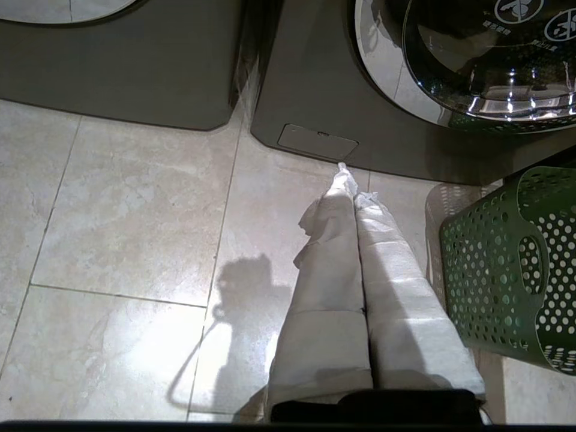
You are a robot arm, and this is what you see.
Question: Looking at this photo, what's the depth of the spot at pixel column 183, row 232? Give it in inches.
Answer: 34.6

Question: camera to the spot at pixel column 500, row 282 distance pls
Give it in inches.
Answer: 28.9

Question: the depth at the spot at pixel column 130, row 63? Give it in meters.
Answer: 0.685

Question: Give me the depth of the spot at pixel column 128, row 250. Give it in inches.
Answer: 33.4

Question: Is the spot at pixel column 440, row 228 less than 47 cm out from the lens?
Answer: no

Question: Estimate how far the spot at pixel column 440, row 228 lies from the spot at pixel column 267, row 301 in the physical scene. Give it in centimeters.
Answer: 48.2

